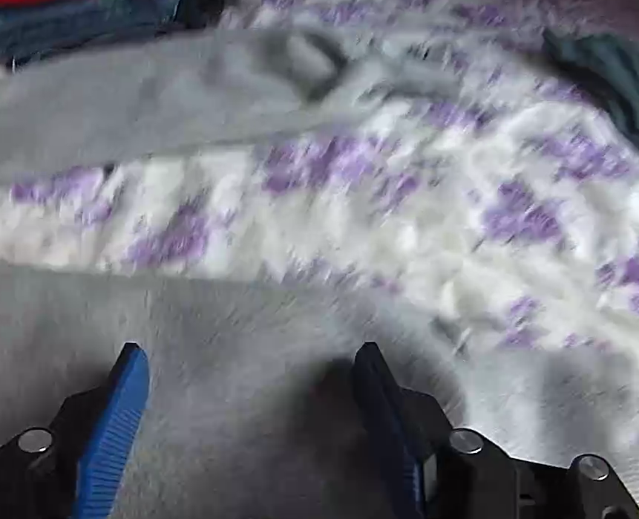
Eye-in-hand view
viewer distance to the spot at [587, 392]	5.2 inches
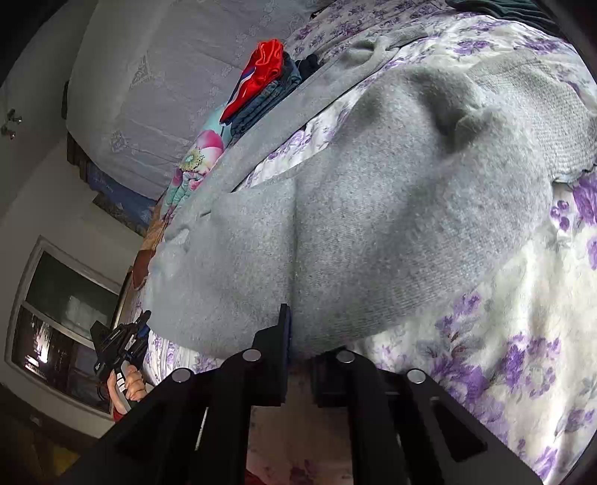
viewer distance to the spot at [187, 131]	35.8 inches
